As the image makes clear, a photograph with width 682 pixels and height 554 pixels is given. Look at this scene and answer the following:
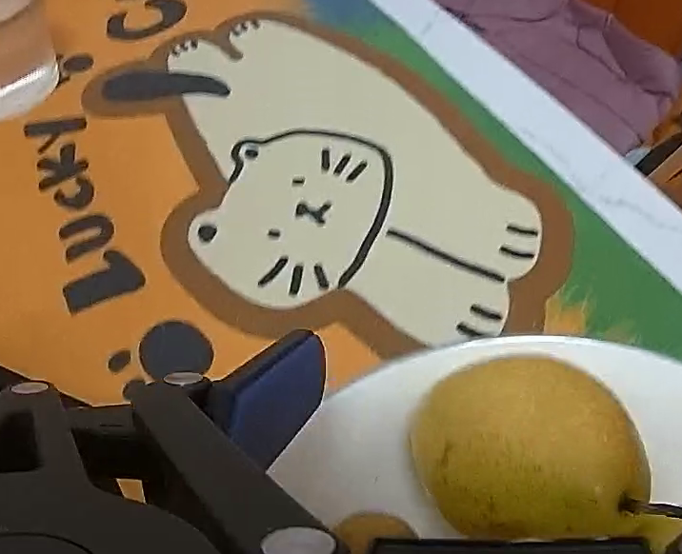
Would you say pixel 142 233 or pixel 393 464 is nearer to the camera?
pixel 393 464

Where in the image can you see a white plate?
(336, 423)

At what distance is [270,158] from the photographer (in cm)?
38.6

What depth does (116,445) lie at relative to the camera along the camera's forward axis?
9.2cm

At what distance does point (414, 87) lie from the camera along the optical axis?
0.42 meters

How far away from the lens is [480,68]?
1.398 feet

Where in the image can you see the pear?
[527,444]

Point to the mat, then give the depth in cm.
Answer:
(11,152), 42.1 cm

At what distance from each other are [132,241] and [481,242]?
0.18 metres

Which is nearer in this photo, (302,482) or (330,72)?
(302,482)

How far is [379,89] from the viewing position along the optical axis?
0.42 metres

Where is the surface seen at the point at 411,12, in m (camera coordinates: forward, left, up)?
(0.482, -0.046, 0.188)

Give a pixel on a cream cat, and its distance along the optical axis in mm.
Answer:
(308,209), 357 mm

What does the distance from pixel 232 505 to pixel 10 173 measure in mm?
399

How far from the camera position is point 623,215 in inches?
12.95

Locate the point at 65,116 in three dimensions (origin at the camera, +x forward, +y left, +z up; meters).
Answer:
(0.440, 0.187, 0.098)

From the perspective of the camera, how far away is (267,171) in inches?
14.97

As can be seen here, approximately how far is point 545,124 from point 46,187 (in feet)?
0.96

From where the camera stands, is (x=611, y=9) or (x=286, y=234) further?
(x=611, y=9)

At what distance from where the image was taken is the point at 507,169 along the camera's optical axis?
35.9 cm

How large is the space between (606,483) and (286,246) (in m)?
0.21
